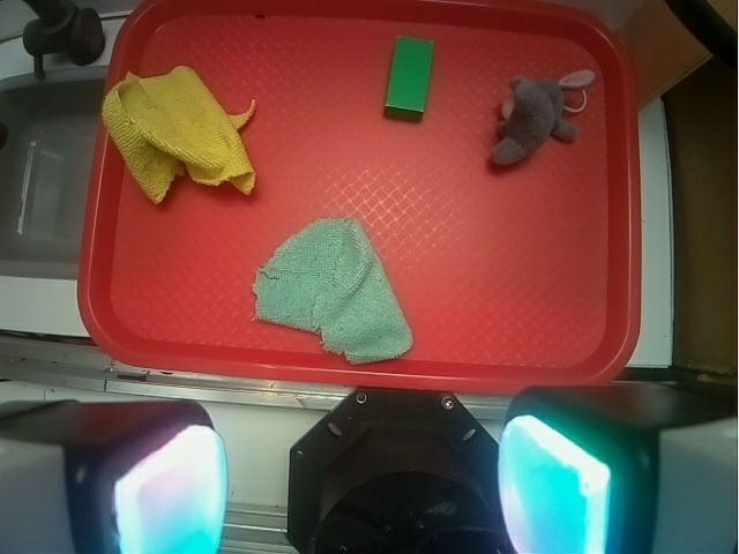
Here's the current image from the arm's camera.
* **can see the gray animal:** Yes
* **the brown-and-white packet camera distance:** Not in view
* **distance from camera to the pale blue-gray rag:** 0.280 meters
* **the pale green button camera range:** Not in this picture
* **green block pixel:** 410,77
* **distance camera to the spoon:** Spoon not found
